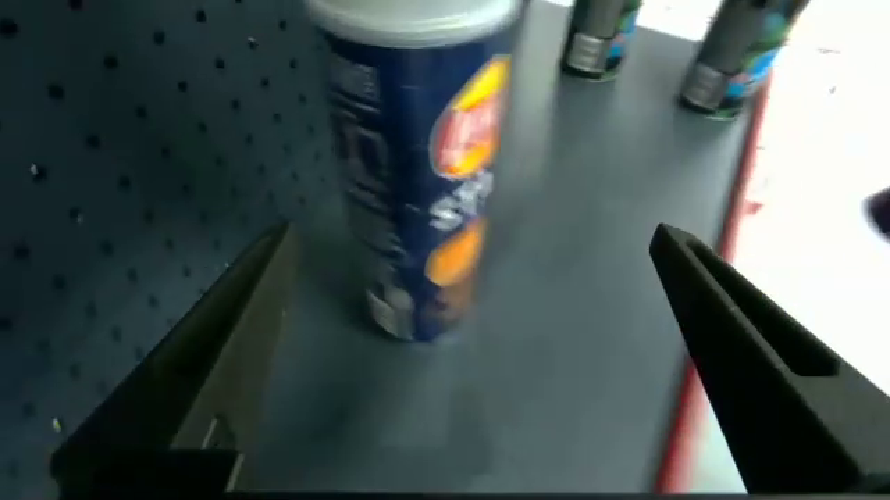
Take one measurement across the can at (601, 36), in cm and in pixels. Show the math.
Real size ~ 5.9 cm
Endpoints: (569, 28), (627, 43)
Apparent size = sqrt((627 - 569)**2 + (43 - 28)**2) = 60 px
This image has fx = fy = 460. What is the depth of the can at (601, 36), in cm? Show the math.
Depth = focal length * real size / apparent size = 460 * 5.9 / 60 = 45.2 cm
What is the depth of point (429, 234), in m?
0.201
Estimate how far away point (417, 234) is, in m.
0.200
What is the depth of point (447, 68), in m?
0.142
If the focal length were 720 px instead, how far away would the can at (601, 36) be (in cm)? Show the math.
Depth = focal length * real size / apparent size = 720 * 5.9 / 60 = 70.8 cm
